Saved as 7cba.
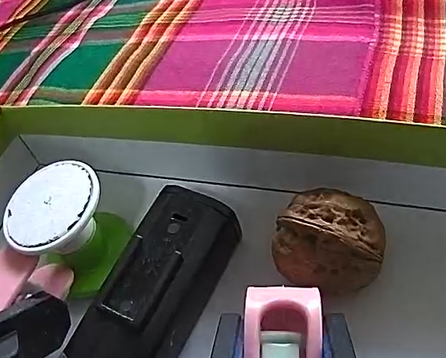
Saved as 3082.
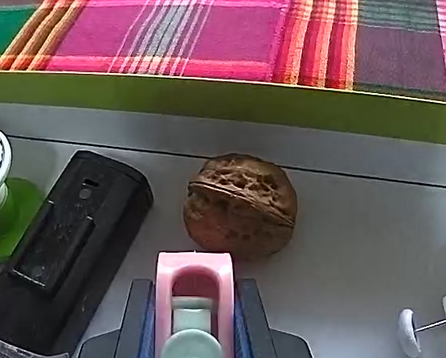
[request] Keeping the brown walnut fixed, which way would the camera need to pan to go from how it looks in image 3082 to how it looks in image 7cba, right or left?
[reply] left
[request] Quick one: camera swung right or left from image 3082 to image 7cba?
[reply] left
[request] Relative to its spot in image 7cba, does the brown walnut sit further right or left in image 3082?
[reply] left
